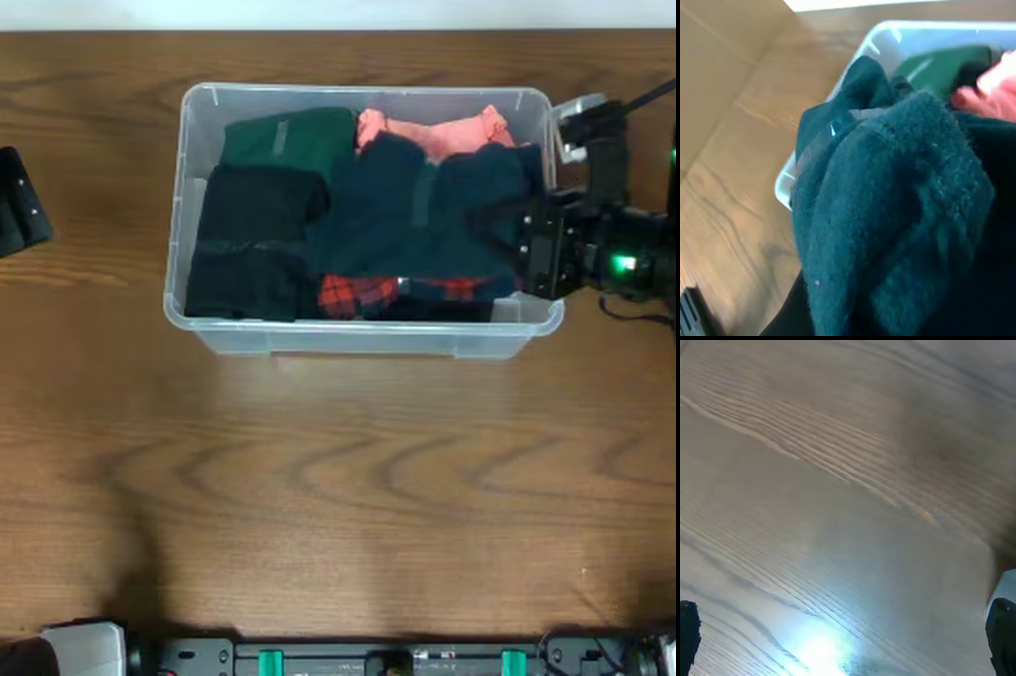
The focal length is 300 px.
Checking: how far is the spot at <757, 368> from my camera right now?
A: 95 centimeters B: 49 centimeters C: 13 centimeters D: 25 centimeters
B
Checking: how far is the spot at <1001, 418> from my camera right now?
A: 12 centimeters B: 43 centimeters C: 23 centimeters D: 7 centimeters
B
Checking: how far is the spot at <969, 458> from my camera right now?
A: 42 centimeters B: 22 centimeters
A
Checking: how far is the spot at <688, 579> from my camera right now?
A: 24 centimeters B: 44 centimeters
B
